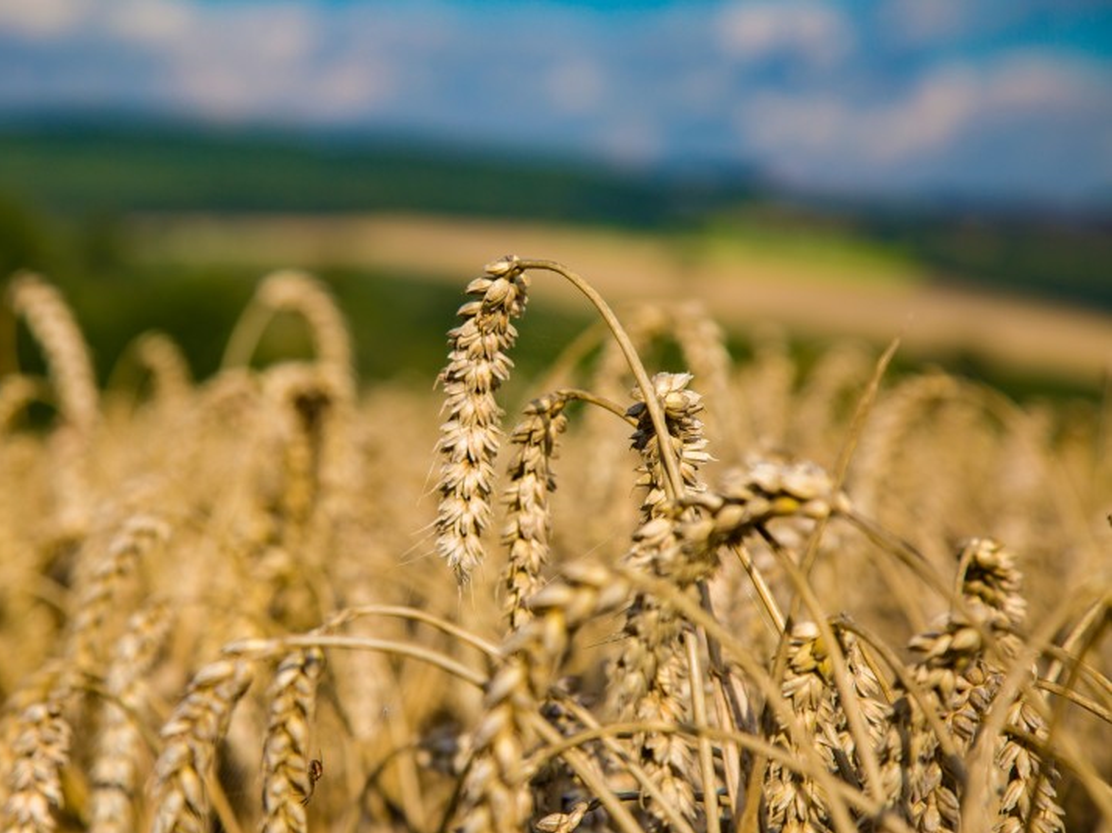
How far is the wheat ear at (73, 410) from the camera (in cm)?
308.0
